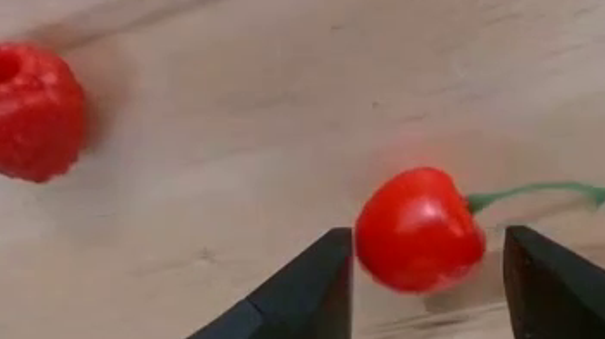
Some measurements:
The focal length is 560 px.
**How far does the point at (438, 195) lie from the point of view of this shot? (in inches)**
4.3in

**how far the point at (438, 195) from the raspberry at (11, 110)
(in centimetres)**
7.8cm

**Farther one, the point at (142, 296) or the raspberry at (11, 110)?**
the point at (142, 296)

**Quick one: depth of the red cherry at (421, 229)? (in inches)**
4.2in

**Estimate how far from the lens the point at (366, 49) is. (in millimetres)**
108mm

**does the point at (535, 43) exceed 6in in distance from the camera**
no

